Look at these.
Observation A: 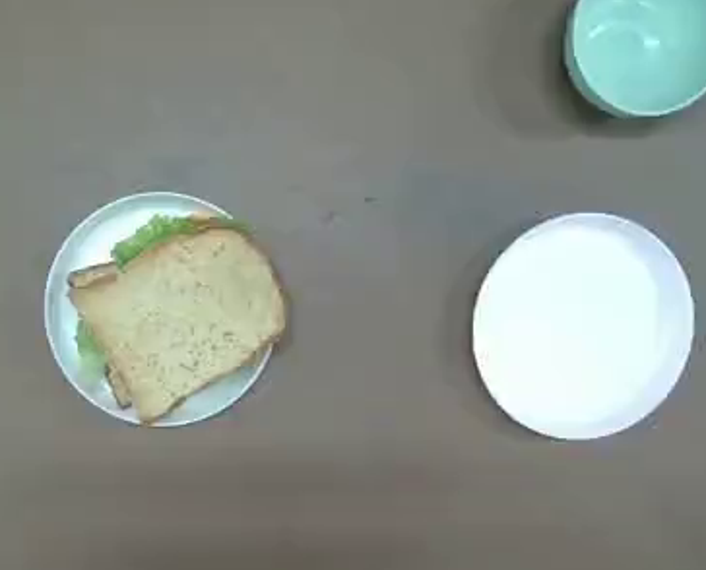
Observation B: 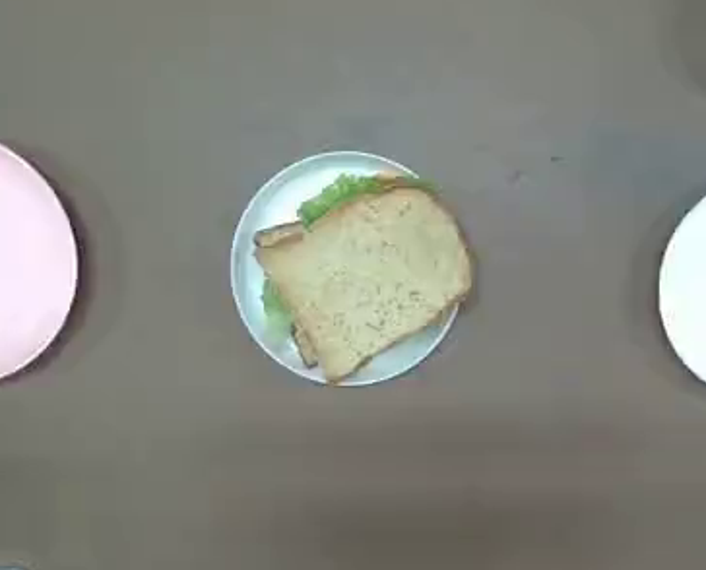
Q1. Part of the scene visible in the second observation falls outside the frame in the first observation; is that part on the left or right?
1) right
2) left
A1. 2) left

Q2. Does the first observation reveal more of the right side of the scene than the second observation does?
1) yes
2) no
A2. 1) yes

